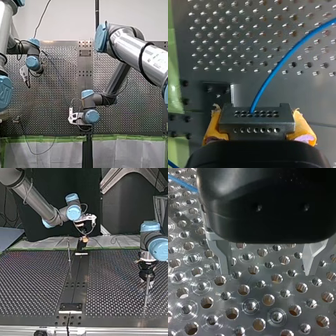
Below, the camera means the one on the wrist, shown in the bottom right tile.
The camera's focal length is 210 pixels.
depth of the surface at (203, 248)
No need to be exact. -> The surface at (203, 248) has a depth from the camera of 7 inches.
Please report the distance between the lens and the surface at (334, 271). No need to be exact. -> The range from the camera to the surface at (334, 271) is 7 inches.
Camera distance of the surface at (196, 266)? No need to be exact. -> Relative to the camera, the surface at (196, 266) sits at a depth of 7 inches.
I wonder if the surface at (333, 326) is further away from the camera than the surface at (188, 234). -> no
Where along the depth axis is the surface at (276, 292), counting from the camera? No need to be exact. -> Relative to the camera, the surface at (276, 292) sits at a depth of 6 inches.
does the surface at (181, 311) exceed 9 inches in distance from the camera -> no
